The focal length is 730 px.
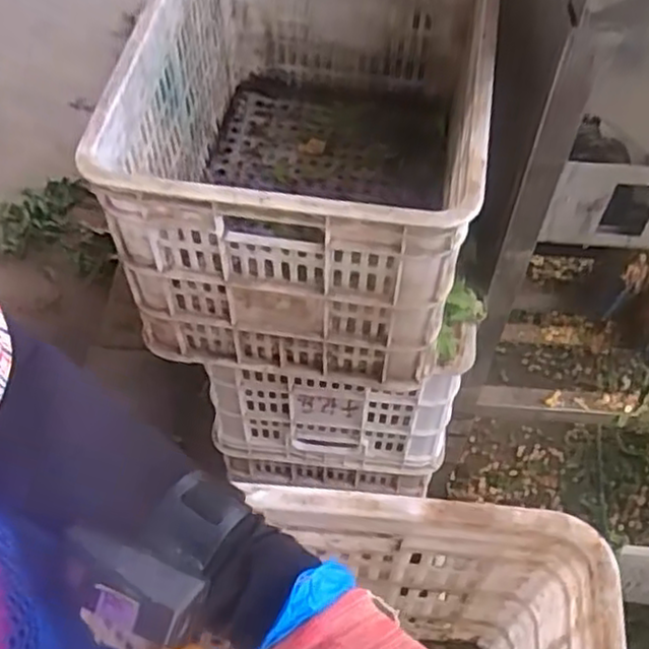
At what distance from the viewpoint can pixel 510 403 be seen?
3.785ft

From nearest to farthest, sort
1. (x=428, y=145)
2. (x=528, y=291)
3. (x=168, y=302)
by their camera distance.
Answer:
(x=168, y=302) < (x=428, y=145) < (x=528, y=291)

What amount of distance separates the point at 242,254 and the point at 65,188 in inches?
61.69

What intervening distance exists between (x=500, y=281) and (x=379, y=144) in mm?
275

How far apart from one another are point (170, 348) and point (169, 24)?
0.349m

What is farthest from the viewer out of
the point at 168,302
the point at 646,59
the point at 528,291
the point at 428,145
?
the point at 528,291

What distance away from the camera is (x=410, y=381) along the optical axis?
843mm

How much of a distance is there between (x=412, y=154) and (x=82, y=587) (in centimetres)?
92.2

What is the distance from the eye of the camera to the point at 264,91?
1154 mm

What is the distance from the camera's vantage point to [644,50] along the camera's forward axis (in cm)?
69.6

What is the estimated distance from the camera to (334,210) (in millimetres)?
641

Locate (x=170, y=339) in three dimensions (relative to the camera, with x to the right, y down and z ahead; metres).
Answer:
(-0.178, 0.022, 0.853)

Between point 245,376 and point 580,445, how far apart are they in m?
0.965

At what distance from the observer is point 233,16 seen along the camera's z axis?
109.8cm

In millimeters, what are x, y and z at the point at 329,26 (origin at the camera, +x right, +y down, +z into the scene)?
(7, -397, 1087)

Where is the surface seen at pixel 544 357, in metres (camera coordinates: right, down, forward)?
(0.525, 0.087, 1.757)

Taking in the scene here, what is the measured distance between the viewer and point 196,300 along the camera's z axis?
79.1 centimetres

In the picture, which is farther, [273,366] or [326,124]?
[326,124]

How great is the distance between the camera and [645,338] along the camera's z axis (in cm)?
113.1

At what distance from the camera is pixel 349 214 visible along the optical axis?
0.645 metres

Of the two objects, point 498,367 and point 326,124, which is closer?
point 326,124

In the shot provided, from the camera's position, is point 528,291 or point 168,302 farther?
point 528,291

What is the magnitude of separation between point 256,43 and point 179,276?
514mm
